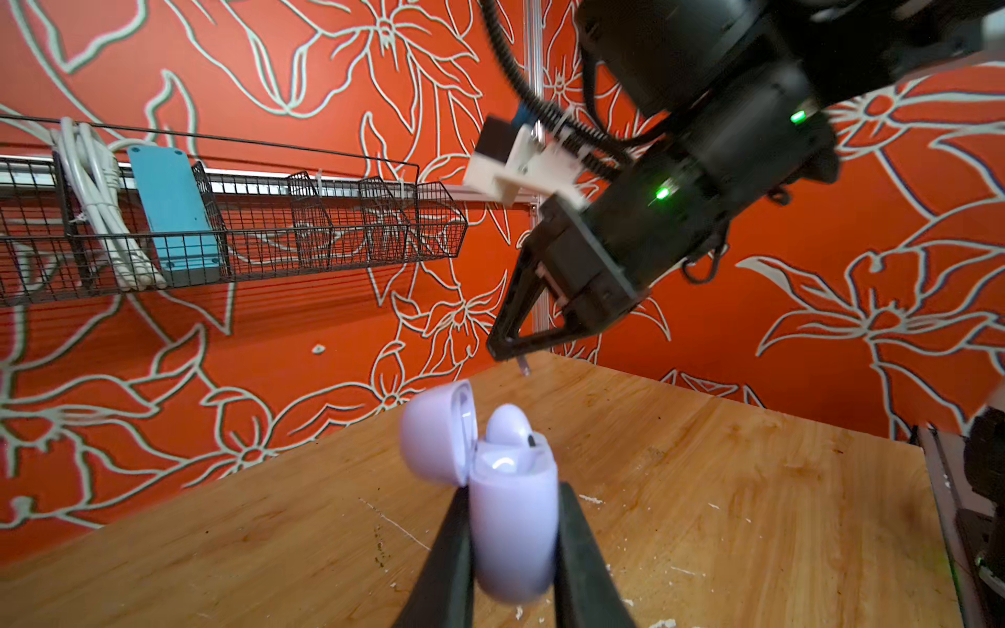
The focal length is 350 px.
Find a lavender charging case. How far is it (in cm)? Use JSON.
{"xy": [513, 533], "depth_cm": 7.2}
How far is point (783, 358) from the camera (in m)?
0.647
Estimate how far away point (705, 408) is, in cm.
61.9
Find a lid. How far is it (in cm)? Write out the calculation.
Location: (435, 435)
Endpoints: (399, 435), (477, 432)
Size in pixels = √((477 − 399)² + (435 − 432)²) = 78 px
True size ≈ 2.0 cm
Depth = focal length × true size ÷ size in pixels = 350 × 2.0 ÷ 78 = 9.0 cm
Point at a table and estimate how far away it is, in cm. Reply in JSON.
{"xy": [707, 462], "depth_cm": 48.4}
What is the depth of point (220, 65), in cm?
48.1
